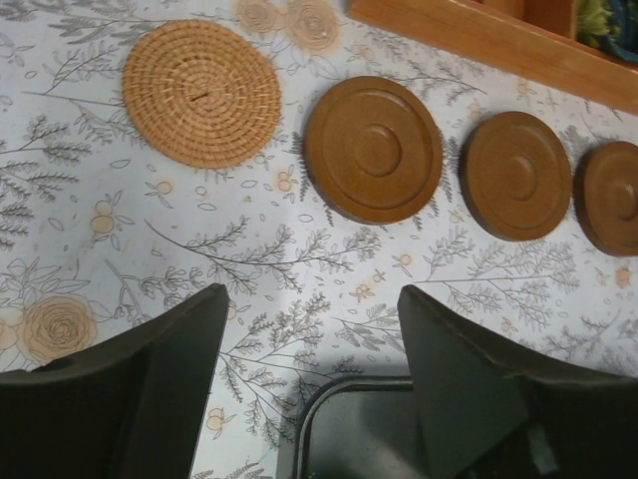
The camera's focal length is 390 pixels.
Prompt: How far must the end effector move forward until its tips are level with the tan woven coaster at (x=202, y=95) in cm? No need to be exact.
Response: 15

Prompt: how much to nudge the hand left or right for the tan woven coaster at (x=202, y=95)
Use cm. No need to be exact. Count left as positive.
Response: 7

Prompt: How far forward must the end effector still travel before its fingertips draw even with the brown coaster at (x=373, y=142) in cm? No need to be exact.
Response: 16

